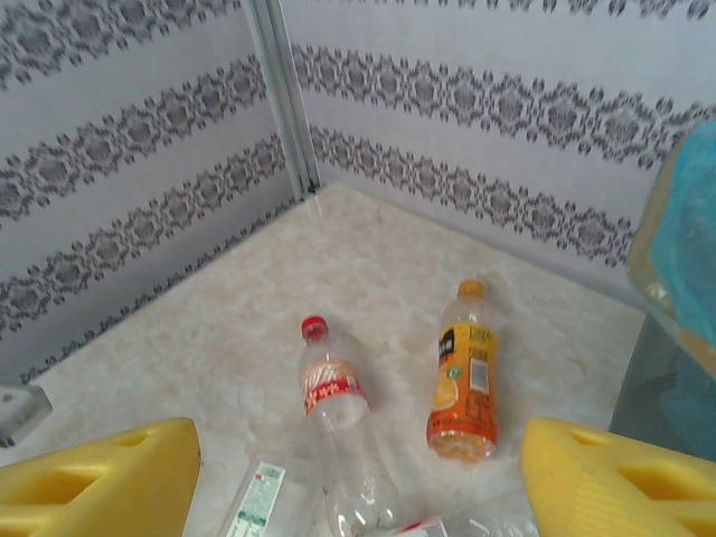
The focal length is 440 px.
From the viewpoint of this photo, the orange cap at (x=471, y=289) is 52 cm away.
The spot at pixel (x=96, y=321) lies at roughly 67 cm from the camera.
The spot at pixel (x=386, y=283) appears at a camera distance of 61 cm.
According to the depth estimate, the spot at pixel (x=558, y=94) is 45 cm from the camera.
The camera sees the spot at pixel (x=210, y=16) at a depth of 61 cm.
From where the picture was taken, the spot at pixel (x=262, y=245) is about 71 cm away.
